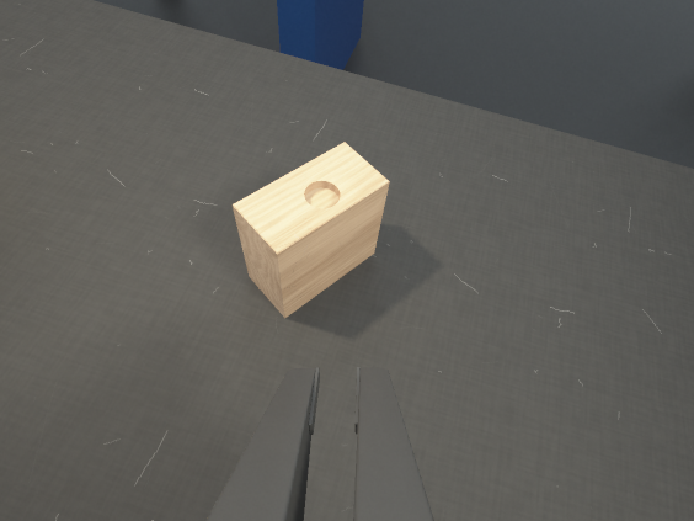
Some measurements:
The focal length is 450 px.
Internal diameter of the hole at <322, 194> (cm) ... 1.7
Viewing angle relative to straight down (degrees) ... 32
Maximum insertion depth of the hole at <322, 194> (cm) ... 0.5
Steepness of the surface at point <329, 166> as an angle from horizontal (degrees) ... 0
